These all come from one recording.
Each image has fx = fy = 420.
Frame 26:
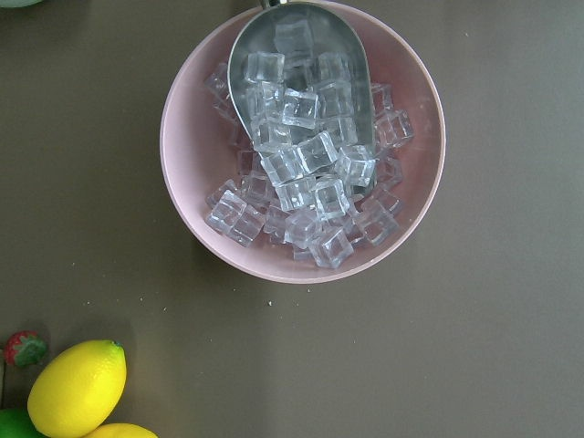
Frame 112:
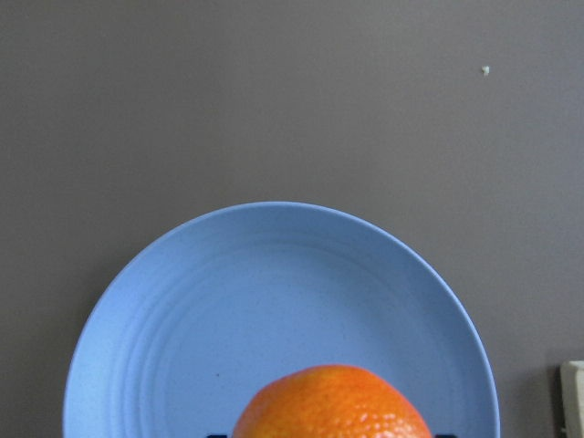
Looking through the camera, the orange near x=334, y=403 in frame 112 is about 13 centimetres away.
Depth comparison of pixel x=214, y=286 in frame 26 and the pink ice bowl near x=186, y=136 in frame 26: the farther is pixel x=214, y=286 in frame 26.
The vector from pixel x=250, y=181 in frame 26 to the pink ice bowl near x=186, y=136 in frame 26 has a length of 6 centimetres.
